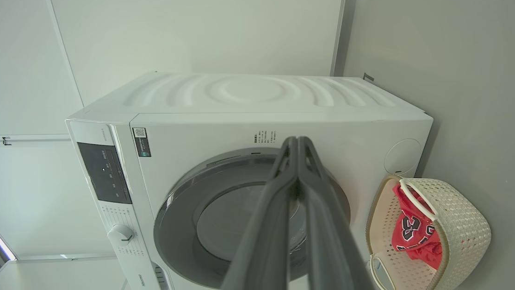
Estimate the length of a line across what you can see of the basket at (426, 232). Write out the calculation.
Physical size: about 26.2 cm
Edge pixels: (367, 232), (490, 232)
Size in the image = 490 - 367 = 123 px
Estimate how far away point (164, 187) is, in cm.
50.5
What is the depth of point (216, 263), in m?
0.615
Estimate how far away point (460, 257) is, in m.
0.371
